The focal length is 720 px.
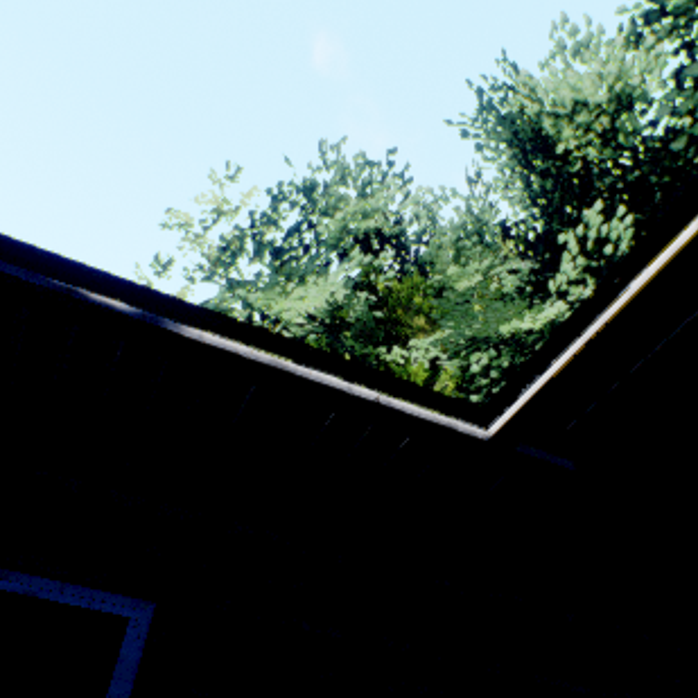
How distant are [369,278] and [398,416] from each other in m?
14.3

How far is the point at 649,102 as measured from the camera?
12778mm

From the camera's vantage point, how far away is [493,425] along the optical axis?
4.00 m

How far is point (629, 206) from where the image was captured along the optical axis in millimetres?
13055

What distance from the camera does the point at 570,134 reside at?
13.5 metres

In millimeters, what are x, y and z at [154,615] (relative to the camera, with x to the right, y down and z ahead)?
(-1013, 1417, 3938)

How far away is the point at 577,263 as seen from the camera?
11409 mm

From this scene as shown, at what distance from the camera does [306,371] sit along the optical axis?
149 inches

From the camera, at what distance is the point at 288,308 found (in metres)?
18.9

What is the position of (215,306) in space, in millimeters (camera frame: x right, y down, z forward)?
(-3266, -1117, 18784)

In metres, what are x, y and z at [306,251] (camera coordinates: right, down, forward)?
(-1.21, -3.08, 22.99)

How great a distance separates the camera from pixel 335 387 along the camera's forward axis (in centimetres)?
379

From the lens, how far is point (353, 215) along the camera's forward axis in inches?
859
